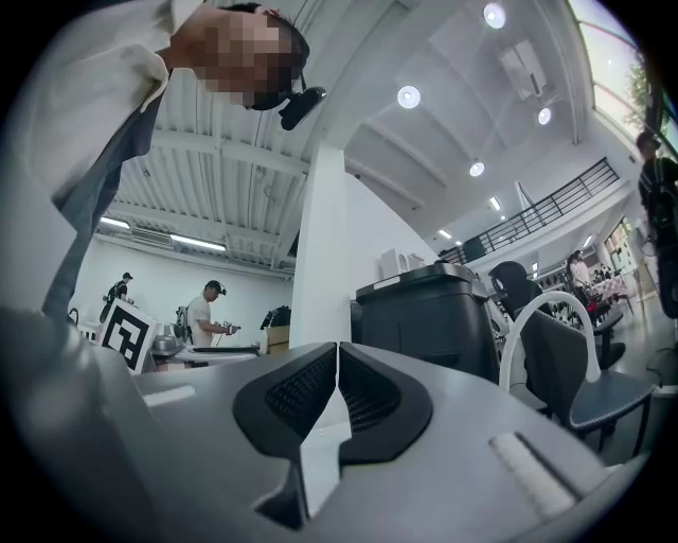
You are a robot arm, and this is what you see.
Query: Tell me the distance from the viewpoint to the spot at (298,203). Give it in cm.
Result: 194.6
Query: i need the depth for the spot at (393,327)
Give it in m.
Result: 0.601
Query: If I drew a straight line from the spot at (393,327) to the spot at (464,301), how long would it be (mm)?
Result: 281
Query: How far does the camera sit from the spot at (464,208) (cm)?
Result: 437.2
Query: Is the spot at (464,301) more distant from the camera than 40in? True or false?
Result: false
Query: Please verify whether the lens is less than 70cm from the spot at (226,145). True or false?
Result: false
